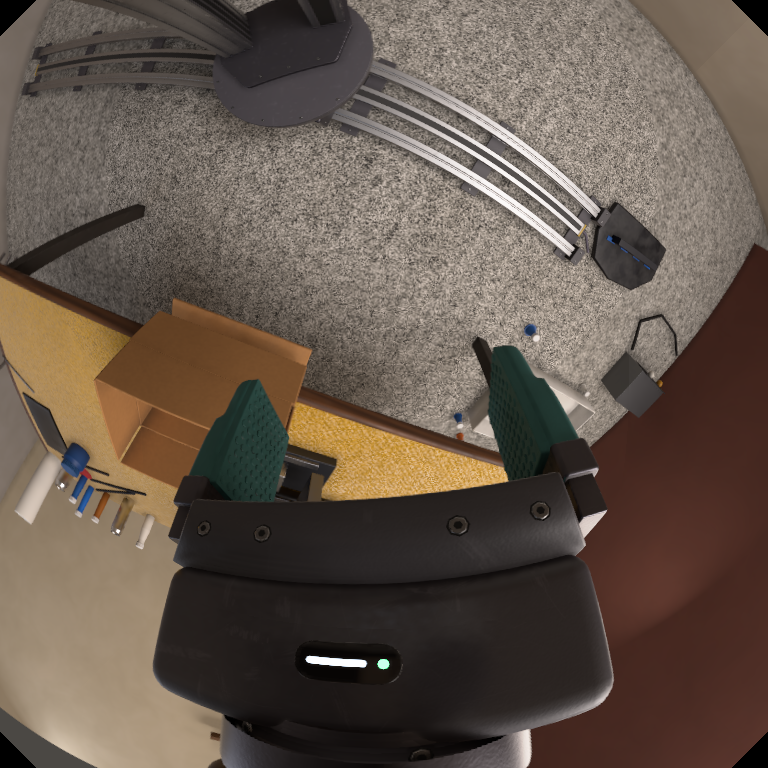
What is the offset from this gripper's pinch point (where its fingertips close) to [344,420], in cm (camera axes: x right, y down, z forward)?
(-7.0, 6.1, 43.1)

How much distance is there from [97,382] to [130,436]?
162 millimetres

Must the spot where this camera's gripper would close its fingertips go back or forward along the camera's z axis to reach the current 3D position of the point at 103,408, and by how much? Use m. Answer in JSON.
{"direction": "forward", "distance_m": 0.142}

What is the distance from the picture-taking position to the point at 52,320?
0.390 m

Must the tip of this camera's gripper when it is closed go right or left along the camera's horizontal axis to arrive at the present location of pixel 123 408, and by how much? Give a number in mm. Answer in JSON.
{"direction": "left", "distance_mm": 361}

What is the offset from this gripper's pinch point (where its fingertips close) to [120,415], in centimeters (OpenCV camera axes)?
(-36.3, 3.8, 19.2)

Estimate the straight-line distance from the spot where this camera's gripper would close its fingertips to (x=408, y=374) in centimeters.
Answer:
128.3

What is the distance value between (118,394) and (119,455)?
0.109 m

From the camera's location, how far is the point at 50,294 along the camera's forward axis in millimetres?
362

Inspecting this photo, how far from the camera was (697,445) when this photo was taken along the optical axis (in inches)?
41.75

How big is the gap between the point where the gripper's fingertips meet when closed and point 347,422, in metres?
0.444

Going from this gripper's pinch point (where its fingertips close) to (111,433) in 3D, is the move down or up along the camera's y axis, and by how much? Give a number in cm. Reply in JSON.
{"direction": "down", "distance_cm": 6.1}

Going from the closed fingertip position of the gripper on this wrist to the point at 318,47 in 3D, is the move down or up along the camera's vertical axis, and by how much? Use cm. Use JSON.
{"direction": "up", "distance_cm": 83.1}

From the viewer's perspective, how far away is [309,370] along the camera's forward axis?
4.559ft

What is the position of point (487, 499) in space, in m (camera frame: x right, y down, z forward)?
(0.022, 0.024, 0.061)

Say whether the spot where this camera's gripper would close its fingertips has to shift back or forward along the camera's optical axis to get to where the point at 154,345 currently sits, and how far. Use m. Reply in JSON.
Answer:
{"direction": "forward", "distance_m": 0.185}

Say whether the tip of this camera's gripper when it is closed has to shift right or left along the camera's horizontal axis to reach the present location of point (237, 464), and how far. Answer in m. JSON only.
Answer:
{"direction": "left", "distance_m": 0.048}

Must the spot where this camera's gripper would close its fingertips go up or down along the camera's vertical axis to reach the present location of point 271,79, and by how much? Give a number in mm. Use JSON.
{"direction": "up", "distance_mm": 774}

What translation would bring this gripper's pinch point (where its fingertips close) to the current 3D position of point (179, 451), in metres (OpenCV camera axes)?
(-0.321, 0.101, 0.281)

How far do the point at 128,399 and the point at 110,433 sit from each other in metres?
0.058
